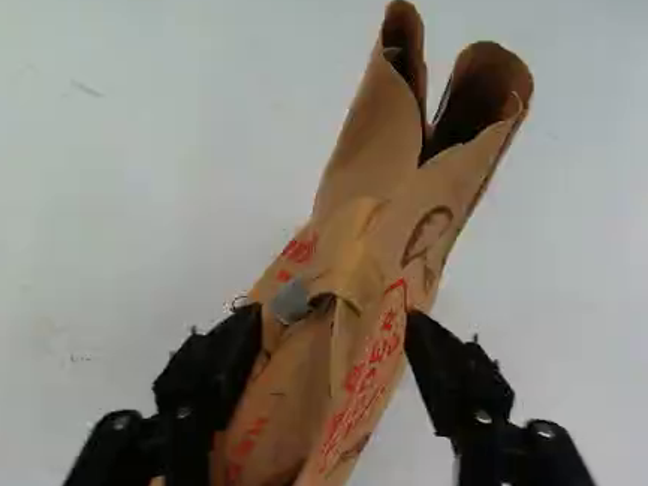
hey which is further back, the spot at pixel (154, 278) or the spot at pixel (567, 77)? spot at pixel (567, 77)
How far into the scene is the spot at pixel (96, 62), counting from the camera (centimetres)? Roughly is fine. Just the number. 55
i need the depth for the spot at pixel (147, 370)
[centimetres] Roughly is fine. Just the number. 44
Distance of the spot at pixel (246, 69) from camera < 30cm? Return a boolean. False
